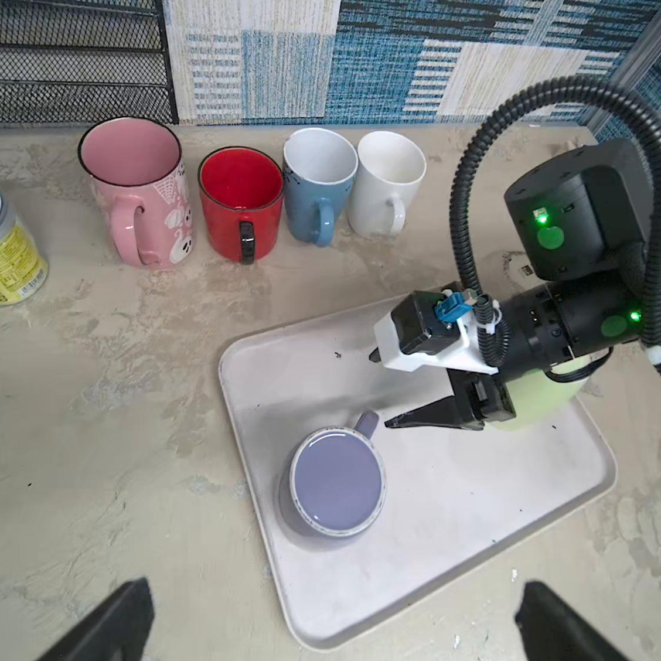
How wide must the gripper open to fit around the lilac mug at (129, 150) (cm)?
Around 7.9 cm.
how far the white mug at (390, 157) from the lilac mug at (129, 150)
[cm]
Around 28.9 cm.
